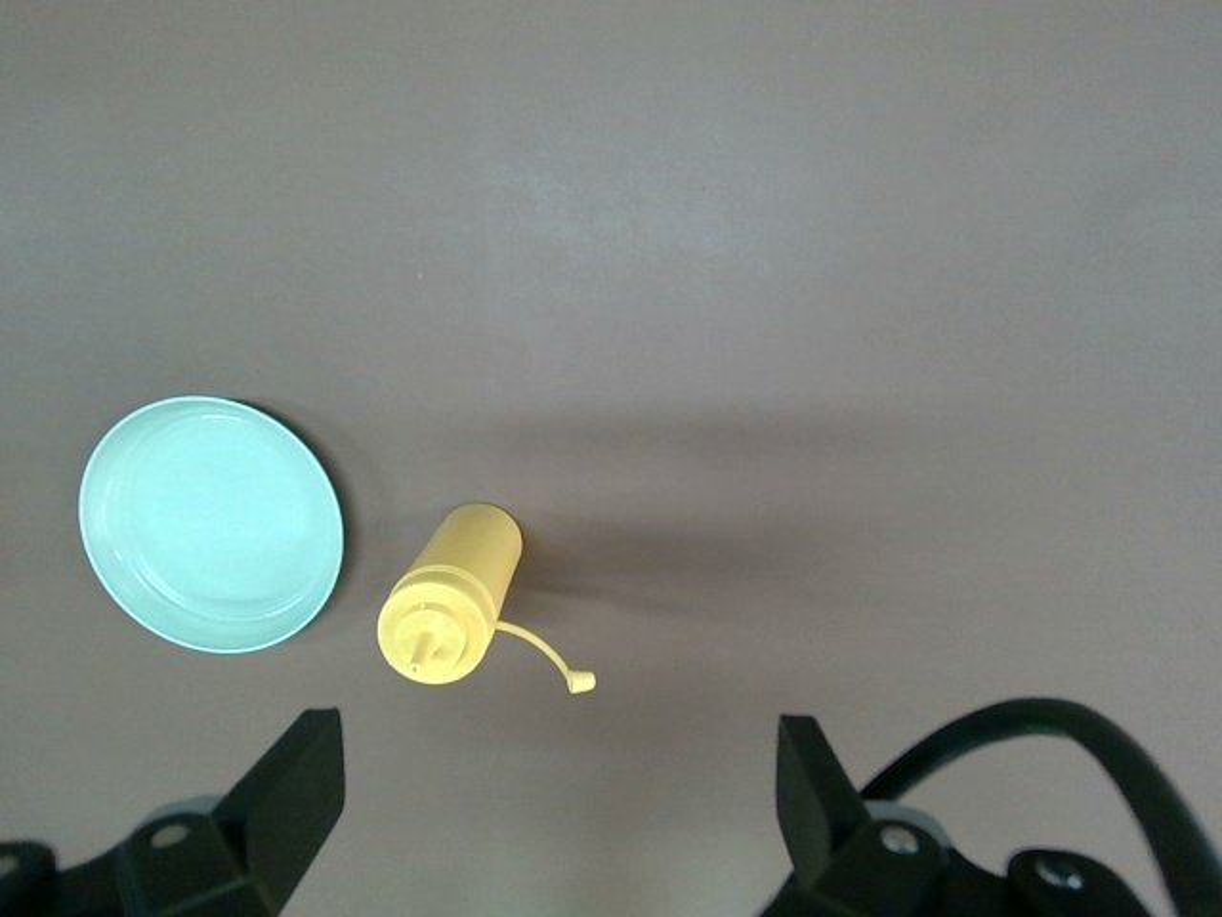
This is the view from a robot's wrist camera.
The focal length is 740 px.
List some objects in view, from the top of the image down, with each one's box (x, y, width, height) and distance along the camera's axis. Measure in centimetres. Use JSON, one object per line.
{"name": "light blue plate", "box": [80, 397, 264, 256], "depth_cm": 56.6}
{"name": "yellow squeeze bottle", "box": [378, 504, 218, 189], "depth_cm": 40.1}

